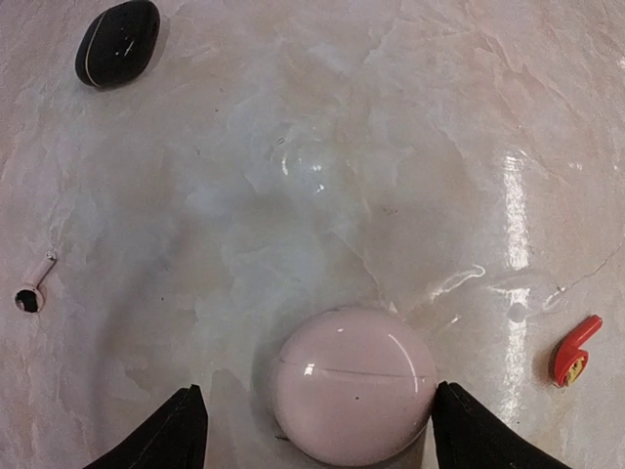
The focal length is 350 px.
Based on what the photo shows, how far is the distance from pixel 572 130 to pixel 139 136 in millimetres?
197

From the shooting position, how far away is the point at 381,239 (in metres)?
0.117

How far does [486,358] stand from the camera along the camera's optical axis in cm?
10.4

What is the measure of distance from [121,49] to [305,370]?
16.1 centimetres

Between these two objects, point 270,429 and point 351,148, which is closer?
point 270,429

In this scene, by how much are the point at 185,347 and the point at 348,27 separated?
15.4 cm

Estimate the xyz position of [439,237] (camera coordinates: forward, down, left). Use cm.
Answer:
(11.6, 0.1, -4.4)

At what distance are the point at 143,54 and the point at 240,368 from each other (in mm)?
149

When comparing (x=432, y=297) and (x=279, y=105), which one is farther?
(x=279, y=105)

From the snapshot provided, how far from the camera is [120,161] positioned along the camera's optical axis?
135mm

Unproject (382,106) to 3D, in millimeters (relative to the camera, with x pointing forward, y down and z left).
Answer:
(130, -51, -27)

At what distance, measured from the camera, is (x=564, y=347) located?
9.7 centimetres

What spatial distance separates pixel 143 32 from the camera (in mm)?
135

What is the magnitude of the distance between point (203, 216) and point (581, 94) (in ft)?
0.611

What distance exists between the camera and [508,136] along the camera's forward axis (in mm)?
123

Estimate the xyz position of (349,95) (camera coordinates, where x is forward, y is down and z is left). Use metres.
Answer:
(0.133, -0.057, -0.014)

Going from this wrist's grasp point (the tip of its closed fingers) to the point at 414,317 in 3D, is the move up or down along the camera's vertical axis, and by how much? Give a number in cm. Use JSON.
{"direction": "up", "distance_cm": 2.3}

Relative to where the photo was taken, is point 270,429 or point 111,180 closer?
point 270,429

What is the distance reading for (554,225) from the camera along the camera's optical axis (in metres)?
0.113

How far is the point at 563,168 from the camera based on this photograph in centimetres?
11.8

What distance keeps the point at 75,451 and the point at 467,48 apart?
0.257 m

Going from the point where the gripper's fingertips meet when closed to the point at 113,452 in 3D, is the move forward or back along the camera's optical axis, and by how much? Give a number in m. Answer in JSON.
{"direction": "back", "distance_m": 0.038}

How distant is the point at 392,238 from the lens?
0.384 feet

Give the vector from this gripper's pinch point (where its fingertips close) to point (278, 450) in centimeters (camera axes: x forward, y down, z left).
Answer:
(0.8, 2.3, 1.3)

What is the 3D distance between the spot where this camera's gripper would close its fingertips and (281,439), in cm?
2.4
